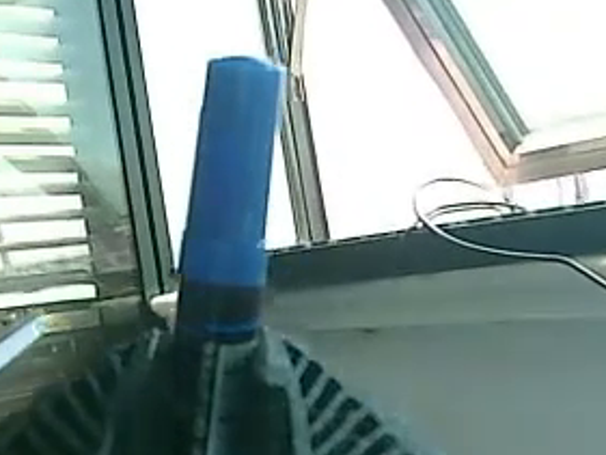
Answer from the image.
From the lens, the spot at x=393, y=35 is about 104.7 cm away.
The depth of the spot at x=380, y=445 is 10.6 cm.
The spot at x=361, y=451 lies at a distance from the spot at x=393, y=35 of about 97.6 cm.
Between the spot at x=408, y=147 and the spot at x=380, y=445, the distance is 94.2 cm.
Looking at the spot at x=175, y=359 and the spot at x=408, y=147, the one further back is the spot at x=408, y=147.
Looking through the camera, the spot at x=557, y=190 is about 105.3 cm away.
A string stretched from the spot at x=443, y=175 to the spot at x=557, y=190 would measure 12.1 cm.
